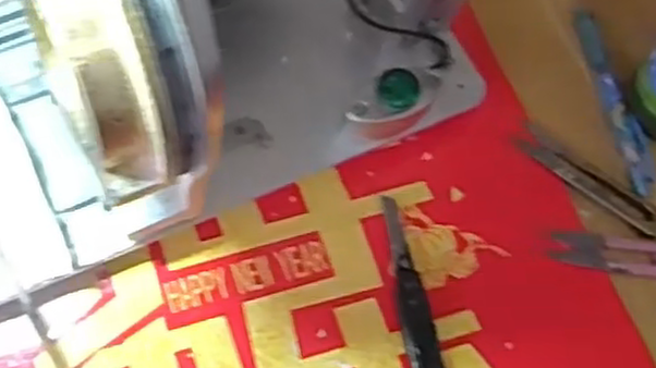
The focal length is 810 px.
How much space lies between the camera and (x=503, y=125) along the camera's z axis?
1.701 ft

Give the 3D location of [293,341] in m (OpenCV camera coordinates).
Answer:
(-0.019, 0.086, 0.439)

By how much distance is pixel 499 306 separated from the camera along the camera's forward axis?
0.47 m

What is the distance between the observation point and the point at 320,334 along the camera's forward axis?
0.45m

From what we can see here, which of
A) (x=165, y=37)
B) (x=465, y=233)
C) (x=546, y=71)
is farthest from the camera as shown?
(x=546, y=71)

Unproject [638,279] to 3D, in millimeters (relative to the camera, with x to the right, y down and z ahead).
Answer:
(172, 55, 489)

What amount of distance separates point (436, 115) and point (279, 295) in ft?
0.47

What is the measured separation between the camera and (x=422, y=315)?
0.45 m

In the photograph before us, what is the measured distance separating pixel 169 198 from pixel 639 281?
0.27 meters

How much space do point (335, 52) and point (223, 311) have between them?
0.571 feet

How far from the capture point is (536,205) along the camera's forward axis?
0.50 m

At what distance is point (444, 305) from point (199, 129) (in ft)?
0.71

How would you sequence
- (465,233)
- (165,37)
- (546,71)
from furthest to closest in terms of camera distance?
(546,71) > (465,233) > (165,37)

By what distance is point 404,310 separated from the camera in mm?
449

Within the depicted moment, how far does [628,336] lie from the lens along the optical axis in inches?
18.77

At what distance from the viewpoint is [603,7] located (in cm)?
58.3

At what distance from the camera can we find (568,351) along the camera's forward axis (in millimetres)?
468

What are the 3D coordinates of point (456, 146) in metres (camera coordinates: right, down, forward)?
(0.074, -0.022, 0.508)

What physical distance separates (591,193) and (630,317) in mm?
75

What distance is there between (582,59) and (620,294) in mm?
156

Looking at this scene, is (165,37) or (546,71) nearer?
(165,37)
